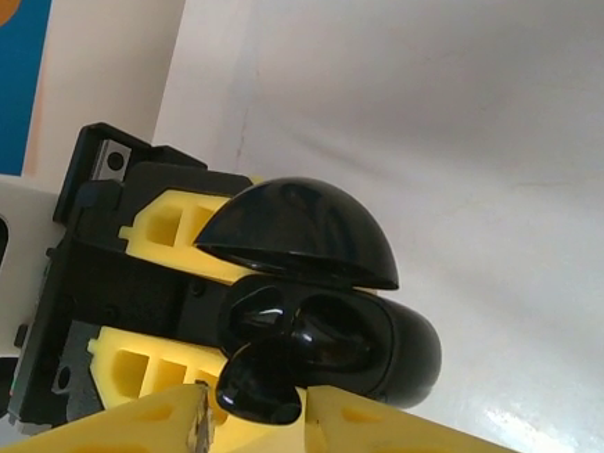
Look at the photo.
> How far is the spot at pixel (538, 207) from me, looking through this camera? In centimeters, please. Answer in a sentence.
Relative to the camera, the spot at pixel (538, 207) sits at a depth of 26.0 centimeters.
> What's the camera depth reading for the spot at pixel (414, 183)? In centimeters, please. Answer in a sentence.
From where the picture was taken, the spot at pixel (414, 183) is about 31.9 centimeters away.
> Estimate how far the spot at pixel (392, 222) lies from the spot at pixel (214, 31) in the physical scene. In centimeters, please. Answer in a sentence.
Taking depth into account, the spot at pixel (214, 31) and the spot at pixel (392, 222) are 31.4 centimeters apart.
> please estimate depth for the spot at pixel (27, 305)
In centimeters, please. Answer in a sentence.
The distance from the camera to the spot at pixel (27, 305) is 15.7 centimeters.
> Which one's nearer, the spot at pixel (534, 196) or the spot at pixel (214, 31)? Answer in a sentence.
Between the spot at pixel (534, 196) and the spot at pixel (214, 31), the one more in the foreground is the spot at pixel (534, 196).
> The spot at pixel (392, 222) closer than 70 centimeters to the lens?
Yes.
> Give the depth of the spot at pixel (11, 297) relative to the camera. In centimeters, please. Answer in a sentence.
Seen from the camera, the spot at pixel (11, 297) lies at a depth of 15.3 centimeters.
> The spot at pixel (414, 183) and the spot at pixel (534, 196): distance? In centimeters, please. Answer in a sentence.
The straight-line distance between the spot at pixel (414, 183) and the spot at pixel (534, 196) is 7.1 centimeters.
